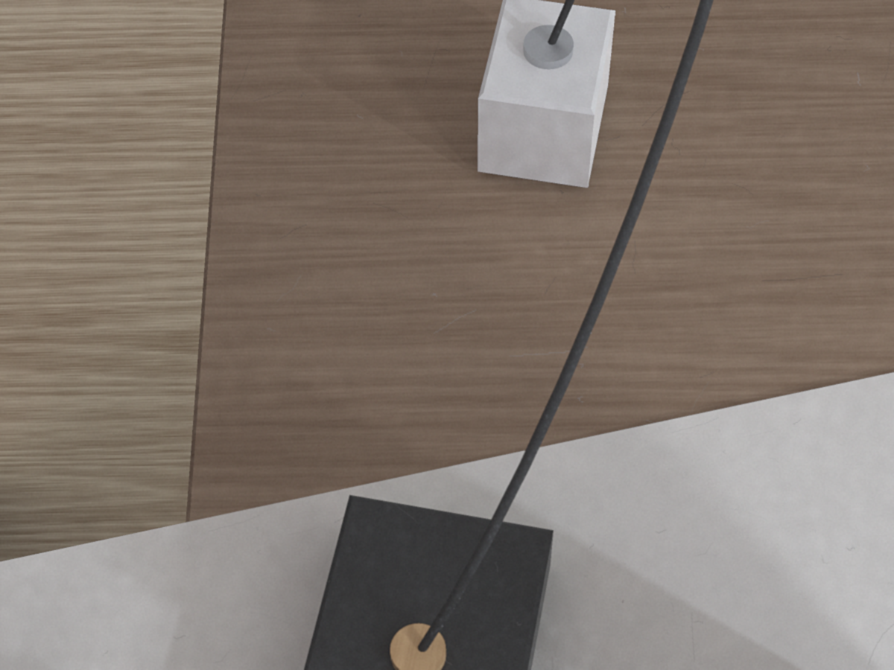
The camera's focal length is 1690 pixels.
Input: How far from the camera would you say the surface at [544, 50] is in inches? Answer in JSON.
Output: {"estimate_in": 30.3}
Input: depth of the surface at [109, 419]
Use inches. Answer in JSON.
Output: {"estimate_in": 66.0}
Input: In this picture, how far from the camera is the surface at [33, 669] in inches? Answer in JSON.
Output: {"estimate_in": 26.6}
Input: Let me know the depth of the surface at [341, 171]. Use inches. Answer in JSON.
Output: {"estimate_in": 32.1}
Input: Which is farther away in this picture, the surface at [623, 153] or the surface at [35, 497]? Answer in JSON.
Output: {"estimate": "surface at [35, 497]"}
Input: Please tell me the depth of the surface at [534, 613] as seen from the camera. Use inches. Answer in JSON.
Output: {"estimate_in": 25.5}
